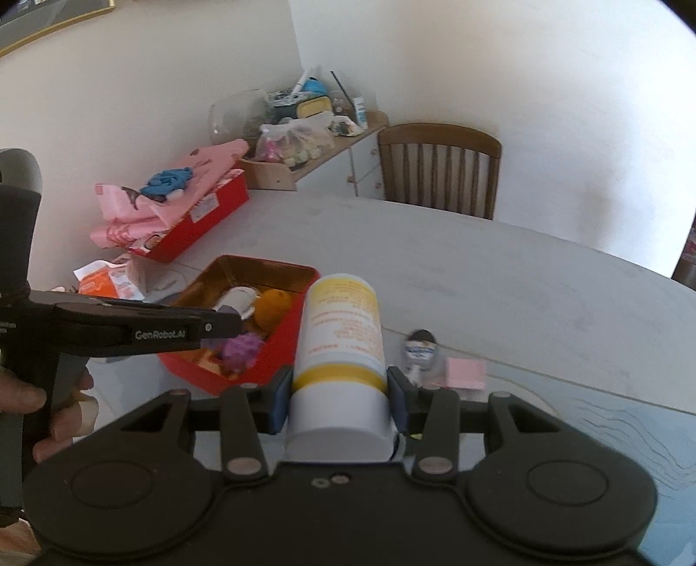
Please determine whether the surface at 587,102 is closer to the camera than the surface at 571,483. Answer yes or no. no
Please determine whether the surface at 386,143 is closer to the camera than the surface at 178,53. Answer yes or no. no
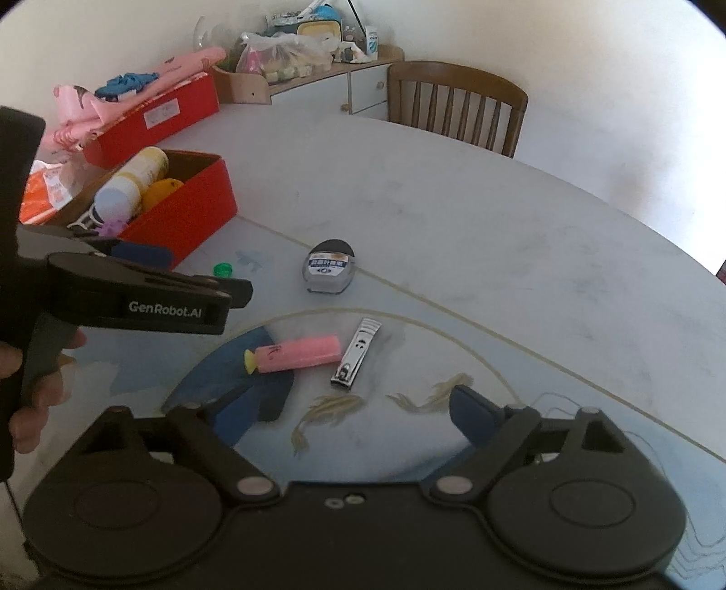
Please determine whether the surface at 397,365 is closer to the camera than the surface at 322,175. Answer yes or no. yes
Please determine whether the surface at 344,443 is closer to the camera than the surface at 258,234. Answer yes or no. yes
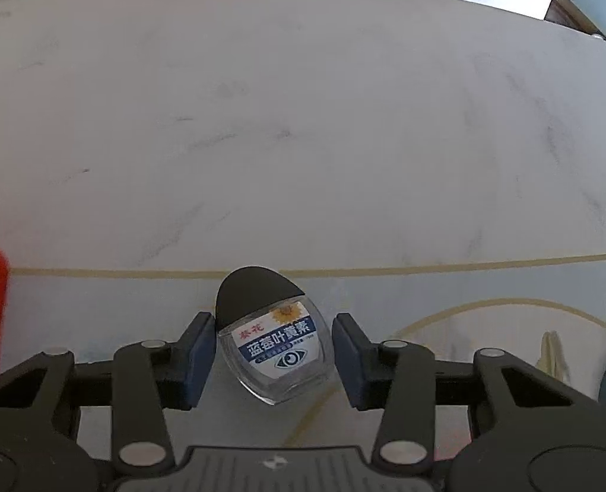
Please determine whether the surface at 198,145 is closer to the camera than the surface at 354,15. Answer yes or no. yes
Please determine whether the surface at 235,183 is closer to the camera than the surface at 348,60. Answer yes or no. yes
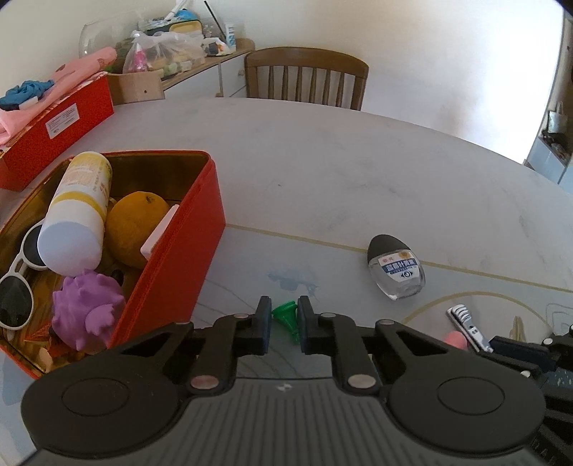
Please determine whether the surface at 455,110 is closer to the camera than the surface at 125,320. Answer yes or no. no
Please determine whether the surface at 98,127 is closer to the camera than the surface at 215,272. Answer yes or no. no
